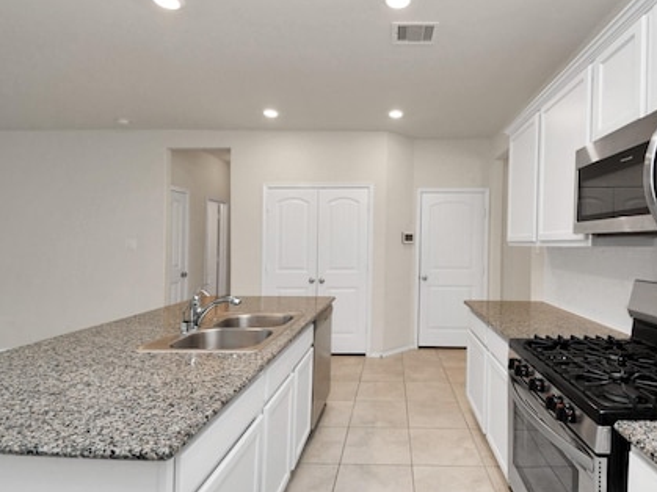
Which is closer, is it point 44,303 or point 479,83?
point 479,83

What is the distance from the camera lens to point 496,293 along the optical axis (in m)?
4.73

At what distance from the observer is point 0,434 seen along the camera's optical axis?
1.04 m

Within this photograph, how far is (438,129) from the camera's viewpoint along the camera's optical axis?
14.9 ft

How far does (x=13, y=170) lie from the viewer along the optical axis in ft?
18.1

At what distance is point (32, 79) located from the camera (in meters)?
3.77

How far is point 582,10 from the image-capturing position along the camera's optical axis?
2.05 m

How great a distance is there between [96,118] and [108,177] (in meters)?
0.74

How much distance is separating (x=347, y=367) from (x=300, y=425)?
82.0 inches

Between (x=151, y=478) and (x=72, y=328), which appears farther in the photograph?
(x=72, y=328)

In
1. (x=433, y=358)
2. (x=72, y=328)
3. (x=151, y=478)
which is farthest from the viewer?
(x=72, y=328)

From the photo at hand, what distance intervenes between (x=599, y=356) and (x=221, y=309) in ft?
7.51

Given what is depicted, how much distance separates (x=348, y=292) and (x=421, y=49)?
290 centimetres

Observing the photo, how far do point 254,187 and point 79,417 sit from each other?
404cm

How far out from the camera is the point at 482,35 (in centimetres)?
240

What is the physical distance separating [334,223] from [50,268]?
11.3 ft

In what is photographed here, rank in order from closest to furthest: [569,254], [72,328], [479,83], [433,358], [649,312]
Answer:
[649,312], [569,254], [479,83], [433,358], [72,328]

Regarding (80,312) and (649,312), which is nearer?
(649,312)

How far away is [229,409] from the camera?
1327 mm

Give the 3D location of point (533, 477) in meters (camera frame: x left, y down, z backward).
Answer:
(-0.80, 0.89, -1.48)

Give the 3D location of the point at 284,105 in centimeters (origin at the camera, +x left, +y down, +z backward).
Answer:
(38, -134, -401)

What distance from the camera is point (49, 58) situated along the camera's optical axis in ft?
10.9

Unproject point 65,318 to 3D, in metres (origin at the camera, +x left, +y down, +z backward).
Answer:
(3.08, 0.87, -5.46)
